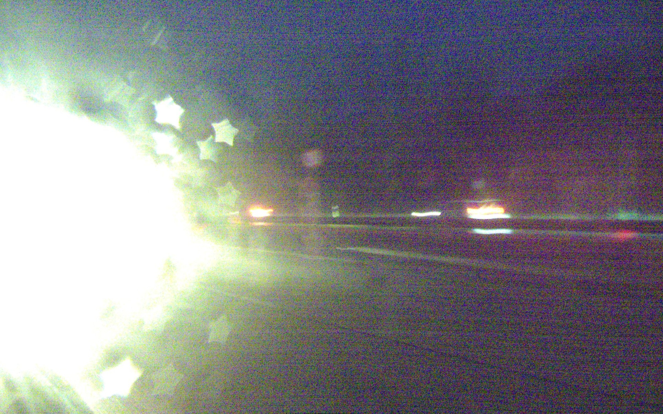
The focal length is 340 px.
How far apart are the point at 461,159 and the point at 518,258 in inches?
1063

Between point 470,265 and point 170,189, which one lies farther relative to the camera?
point 170,189

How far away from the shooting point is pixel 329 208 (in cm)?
3264

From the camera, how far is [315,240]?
13387 millimetres

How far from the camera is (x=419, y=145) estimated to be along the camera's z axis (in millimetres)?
37079

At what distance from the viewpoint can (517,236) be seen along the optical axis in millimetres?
7636

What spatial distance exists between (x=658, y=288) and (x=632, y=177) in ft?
52.4

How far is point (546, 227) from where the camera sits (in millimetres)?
9080

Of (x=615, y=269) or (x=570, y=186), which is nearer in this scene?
(x=615, y=269)

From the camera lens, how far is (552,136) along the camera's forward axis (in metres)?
27.5

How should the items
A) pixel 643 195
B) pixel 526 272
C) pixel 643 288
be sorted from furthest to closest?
pixel 643 195 → pixel 526 272 → pixel 643 288

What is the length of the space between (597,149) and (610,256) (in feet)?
62.2

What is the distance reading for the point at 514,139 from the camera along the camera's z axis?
32080mm

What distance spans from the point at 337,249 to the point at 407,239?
2668 mm

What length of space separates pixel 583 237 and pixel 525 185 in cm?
1859

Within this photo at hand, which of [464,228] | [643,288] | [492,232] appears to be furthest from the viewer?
[464,228]

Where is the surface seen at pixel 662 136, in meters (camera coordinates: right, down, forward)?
(21.19, -4.27, 21.70)

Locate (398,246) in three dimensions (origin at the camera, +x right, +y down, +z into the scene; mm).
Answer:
(2057, 1121, 9813)

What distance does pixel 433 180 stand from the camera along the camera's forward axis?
27.4 metres

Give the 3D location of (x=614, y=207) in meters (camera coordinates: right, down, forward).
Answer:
(16.97, 0.08, 20.26)

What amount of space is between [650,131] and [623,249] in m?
22.3

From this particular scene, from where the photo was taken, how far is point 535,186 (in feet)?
78.5

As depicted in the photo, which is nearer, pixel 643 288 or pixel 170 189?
pixel 643 288
